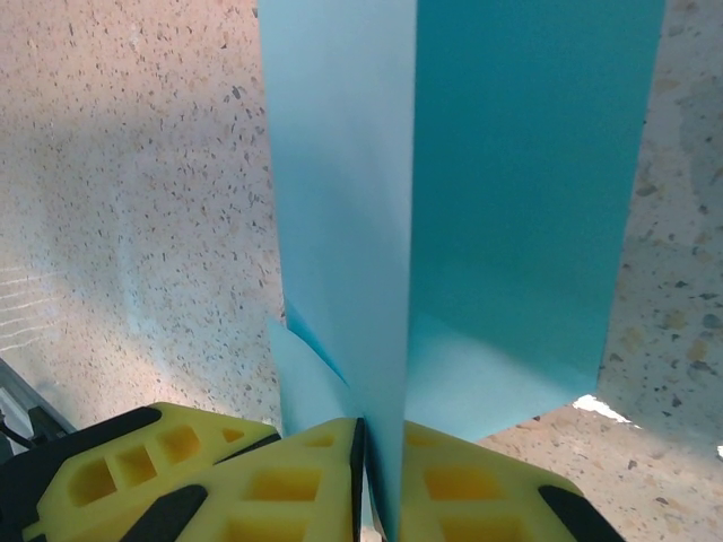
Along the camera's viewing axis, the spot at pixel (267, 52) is 5.4 inches out.
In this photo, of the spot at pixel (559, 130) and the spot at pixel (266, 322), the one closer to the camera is the spot at pixel (559, 130).
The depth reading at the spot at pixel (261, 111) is 5.8 inches.
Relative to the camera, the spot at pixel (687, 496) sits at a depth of 3.7 inches.
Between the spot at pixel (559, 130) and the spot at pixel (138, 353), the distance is 10.2 inches.
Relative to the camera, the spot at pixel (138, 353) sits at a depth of 10.4 inches.
